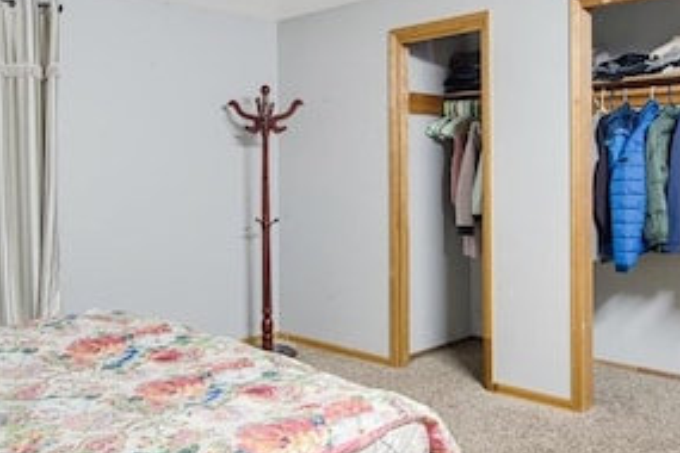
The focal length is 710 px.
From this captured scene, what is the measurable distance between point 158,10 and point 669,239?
126 inches

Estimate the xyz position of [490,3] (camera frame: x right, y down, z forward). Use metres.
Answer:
(0.81, -1.22, 3.81)

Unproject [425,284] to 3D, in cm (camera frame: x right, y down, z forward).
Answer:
(55, 37, 471)

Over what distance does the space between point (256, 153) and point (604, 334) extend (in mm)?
2549

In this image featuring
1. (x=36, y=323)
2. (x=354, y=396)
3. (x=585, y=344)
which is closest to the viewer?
(x=354, y=396)

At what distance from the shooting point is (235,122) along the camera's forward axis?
479cm

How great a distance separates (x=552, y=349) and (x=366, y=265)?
130 cm

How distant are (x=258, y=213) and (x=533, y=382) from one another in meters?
2.14

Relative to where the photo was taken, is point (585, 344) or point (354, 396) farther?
point (585, 344)

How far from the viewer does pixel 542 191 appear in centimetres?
370

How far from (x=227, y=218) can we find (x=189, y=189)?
374mm

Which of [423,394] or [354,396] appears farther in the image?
[423,394]

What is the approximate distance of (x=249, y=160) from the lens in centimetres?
492

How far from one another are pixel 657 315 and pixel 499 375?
3.60 ft

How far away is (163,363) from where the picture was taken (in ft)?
8.11

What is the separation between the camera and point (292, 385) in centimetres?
220

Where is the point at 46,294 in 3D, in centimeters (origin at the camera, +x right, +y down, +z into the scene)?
(-155, 35, 369)

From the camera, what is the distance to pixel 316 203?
15.8 feet

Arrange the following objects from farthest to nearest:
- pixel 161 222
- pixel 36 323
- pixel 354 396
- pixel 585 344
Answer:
1. pixel 161 222
2. pixel 585 344
3. pixel 36 323
4. pixel 354 396

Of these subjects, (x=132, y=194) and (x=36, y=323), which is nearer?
(x=36, y=323)

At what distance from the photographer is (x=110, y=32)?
408cm

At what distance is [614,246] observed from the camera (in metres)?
3.74

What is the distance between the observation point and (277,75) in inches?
197
